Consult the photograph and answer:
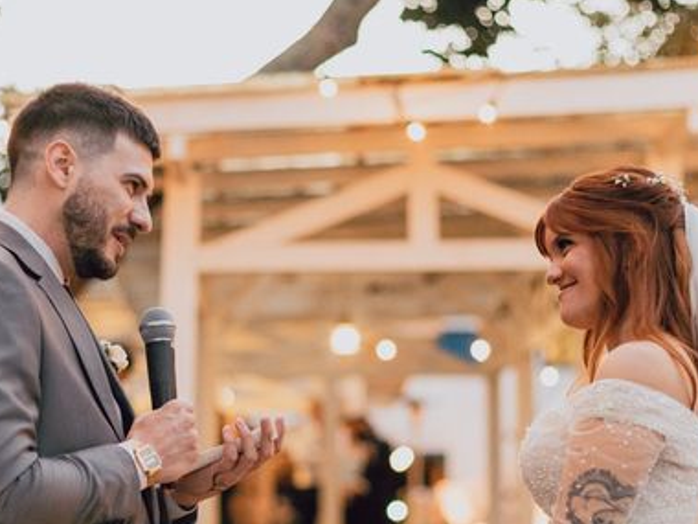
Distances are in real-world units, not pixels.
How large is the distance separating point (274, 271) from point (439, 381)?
1794cm

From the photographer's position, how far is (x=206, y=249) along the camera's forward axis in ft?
29.0

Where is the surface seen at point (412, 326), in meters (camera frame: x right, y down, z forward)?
(0.79, 0.80, 18.94)

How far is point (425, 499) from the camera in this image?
23.5 metres

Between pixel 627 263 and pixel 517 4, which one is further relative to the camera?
pixel 517 4

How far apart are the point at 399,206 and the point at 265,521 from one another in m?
5.39

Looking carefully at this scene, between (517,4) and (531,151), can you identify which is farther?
(531,151)

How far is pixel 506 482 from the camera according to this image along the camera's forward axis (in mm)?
15459

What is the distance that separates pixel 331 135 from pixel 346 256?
2.36 feet

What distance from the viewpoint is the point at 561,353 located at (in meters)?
16.1

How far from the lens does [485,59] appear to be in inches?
303

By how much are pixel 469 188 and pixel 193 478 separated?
228 inches

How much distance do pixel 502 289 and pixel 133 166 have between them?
10180mm

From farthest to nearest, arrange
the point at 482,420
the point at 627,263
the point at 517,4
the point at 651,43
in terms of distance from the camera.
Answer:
the point at 482,420
the point at 651,43
the point at 517,4
the point at 627,263

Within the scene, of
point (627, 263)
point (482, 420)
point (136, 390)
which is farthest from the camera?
point (482, 420)

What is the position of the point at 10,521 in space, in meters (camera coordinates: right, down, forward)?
(-0.57, 0.44, 2.56)

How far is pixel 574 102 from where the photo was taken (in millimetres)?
7990

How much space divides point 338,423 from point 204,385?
706cm

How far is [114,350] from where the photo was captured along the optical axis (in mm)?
3199

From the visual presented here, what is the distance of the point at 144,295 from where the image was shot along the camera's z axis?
1289 cm

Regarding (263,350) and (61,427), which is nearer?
(61,427)

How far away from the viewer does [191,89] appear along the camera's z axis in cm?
812

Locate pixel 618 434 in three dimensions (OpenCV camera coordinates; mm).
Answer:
(561, 360, 3162)
